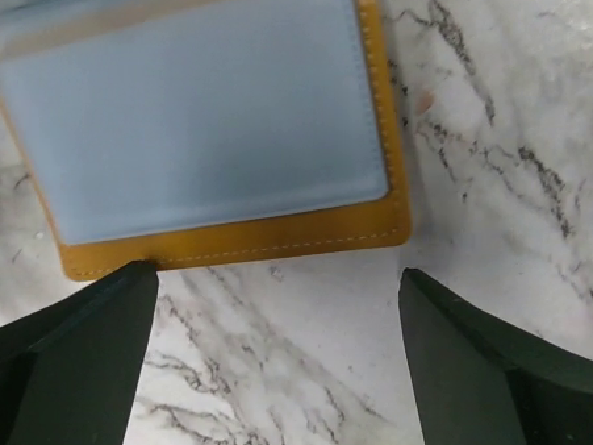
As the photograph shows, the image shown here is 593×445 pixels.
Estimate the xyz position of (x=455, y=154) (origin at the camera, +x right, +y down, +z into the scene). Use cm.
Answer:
(4.2, -1.8, 13.6)

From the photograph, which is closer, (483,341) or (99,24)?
(483,341)

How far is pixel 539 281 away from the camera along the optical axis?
5.92 inches

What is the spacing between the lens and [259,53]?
0.390 ft

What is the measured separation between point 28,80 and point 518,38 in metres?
0.122

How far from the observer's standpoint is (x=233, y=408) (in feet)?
0.649

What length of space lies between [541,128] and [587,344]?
0.074 m

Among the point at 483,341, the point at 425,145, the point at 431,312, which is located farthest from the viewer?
the point at 425,145

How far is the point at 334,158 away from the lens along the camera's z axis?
0.415ft

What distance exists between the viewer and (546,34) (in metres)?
0.118

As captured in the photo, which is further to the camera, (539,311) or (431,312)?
(539,311)

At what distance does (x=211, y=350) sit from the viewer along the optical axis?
185mm

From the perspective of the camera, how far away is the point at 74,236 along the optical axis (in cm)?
14.9

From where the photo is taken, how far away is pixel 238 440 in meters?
0.207

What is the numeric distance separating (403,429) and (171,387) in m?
0.088

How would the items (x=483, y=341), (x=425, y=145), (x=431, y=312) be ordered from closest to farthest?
1. (x=483, y=341)
2. (x=431, y=312)
3. (x=425, y=145)

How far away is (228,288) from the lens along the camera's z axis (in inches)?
6.68

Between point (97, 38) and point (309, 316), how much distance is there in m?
0.103

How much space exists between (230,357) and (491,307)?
90 millimetres

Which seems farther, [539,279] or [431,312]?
[539,279]

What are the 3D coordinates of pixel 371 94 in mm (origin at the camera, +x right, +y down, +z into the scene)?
(17, -30, 120)

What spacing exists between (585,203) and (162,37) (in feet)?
0.383

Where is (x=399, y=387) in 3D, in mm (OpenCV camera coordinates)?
(36, 57, 179)
